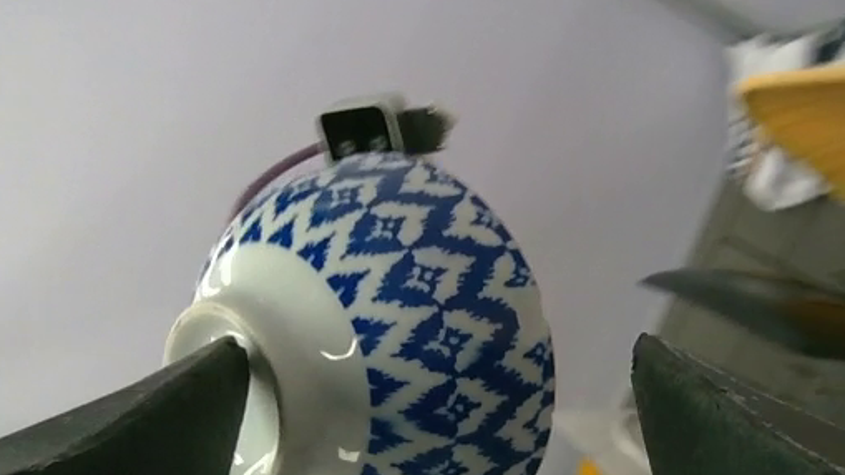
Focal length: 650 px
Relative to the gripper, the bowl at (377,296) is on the left.
